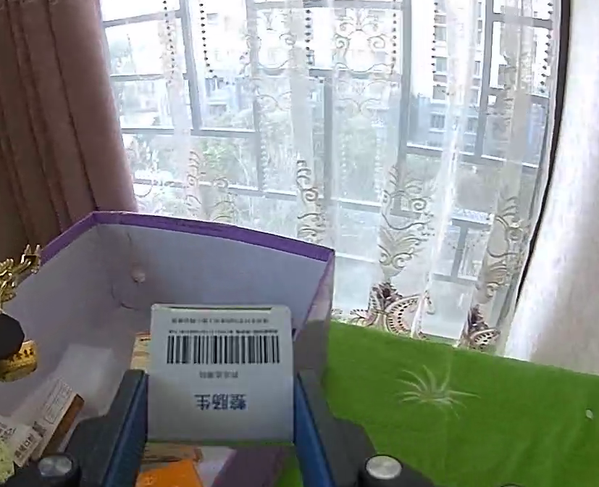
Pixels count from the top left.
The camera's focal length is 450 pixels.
Query: What distance is the black barcode from the camera at in cm? A rough figure will do.
Result: 11
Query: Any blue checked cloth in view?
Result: no
